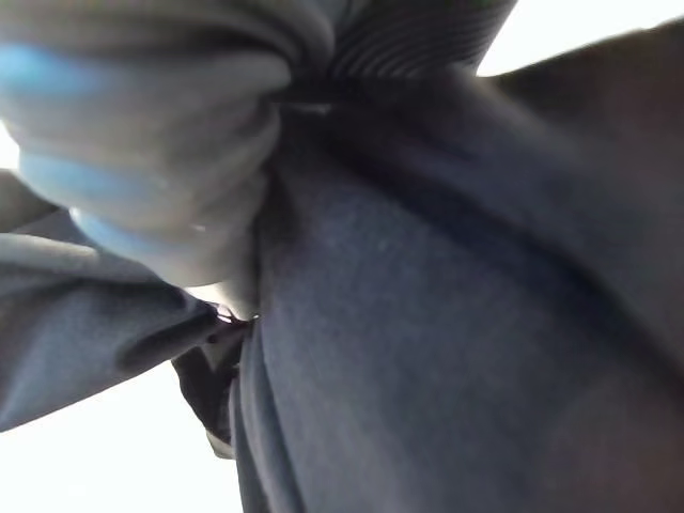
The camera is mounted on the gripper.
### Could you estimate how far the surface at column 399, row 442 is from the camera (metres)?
0.049 metres

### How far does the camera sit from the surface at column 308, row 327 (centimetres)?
5.7 centimetres

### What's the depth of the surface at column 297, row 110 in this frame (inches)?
3.4 inches

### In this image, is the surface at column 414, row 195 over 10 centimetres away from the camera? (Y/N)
N

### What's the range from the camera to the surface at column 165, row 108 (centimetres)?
4.7 centimetres

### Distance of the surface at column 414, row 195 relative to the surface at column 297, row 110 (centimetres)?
4.7 centimetres

